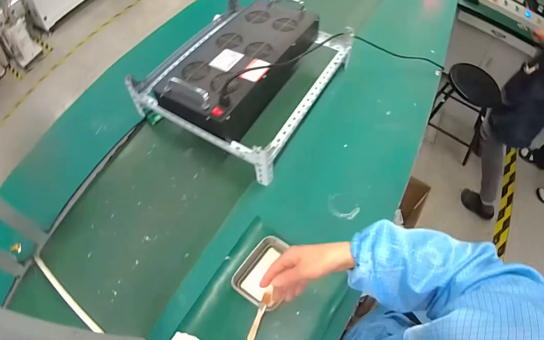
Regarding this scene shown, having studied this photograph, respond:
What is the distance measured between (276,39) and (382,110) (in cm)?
36.7

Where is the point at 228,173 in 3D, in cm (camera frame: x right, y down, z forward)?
(-10.8, 0.9, 77.6)

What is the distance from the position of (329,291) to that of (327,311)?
0.146 ft

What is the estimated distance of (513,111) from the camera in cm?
96.6

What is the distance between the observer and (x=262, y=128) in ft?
2.783

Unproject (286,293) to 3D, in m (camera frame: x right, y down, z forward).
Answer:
(0.019, 0.197, 0.466)

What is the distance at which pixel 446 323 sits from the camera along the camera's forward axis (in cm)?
17.2

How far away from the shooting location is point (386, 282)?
373 millimetres

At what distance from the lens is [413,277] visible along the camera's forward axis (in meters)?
0.344

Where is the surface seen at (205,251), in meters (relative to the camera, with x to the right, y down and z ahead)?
(-0.151, 0.183, 0.672)

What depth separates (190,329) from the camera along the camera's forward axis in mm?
583

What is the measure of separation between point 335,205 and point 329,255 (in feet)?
1.049

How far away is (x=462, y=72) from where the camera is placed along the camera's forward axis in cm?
133.5

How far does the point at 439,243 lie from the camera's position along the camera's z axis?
0.355 metres

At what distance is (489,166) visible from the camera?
117.7cm
